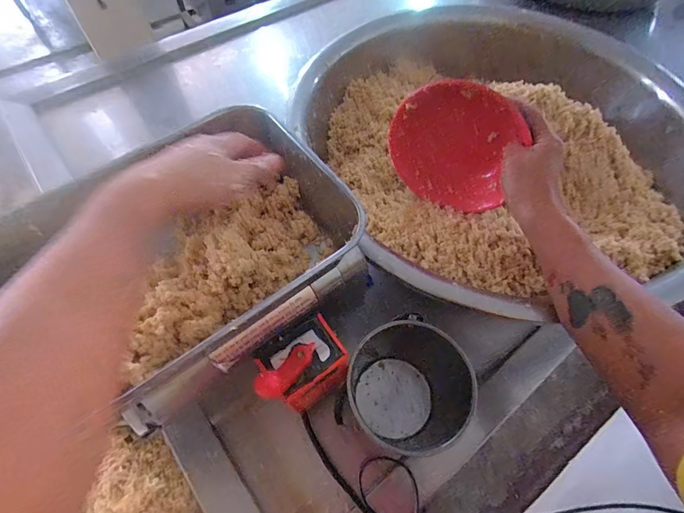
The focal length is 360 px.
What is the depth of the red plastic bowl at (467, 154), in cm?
46.5
